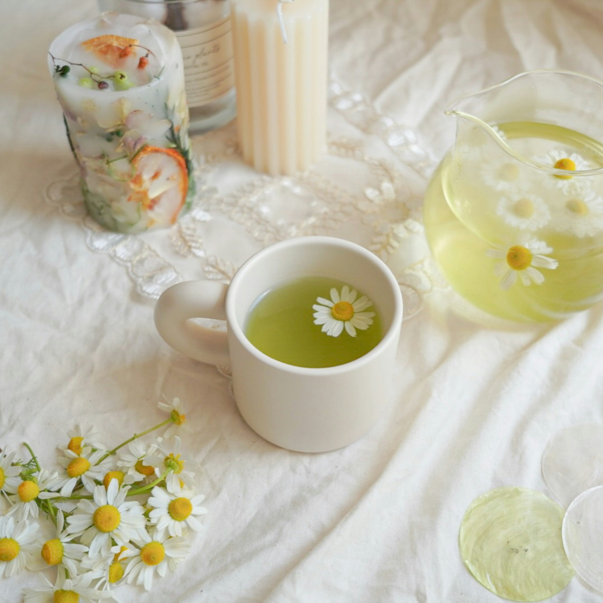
The yellow tea in pitcher at pixel [532, 220] has a depth from the camera of 22.4 in.
Between the lace doily and the white ceramic mug, the one that lies farther from the camera is the lace doily.
The vector from the dried orange slice in candle at pixel [160, 183] to the lace doily at pixel [286, 207] has a length of 3.2 in.
Seen from the camera, the point at [233, 211] lies at a depth of 26.3 in.
The dried orange slice in candle at pixel [160, 183] sits 24.7 in from the camera.
